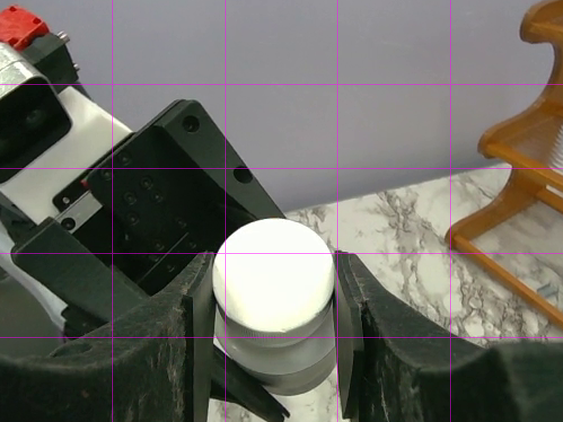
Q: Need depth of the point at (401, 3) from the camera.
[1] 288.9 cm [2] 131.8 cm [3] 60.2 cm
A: [3] 60.2 cm
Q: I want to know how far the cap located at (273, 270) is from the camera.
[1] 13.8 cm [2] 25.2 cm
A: [1] 13.8 cm
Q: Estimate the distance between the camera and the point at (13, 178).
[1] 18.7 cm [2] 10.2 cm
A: [1] 18.7 cm
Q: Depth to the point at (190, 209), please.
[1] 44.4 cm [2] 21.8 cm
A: [2] 21.8 cm
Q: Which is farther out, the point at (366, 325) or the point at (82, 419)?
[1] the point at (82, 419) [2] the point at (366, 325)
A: [2] the point at (366, 325)
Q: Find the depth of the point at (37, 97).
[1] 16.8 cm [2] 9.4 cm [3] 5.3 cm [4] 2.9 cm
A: [1] 16.8 cm
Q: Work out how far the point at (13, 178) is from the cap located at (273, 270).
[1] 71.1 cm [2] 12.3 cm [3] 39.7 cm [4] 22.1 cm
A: [2] 12.3 cm
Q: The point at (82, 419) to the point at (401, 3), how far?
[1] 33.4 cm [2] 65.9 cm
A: [2] 65.9 cm
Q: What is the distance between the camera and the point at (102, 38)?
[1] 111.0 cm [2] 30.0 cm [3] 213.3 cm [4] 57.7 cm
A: [4] 57.7 cm
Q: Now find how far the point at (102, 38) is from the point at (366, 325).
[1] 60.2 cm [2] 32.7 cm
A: [1] 60.2 cm
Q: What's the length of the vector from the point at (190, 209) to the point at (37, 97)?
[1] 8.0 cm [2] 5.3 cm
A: [1] 8.0 cm
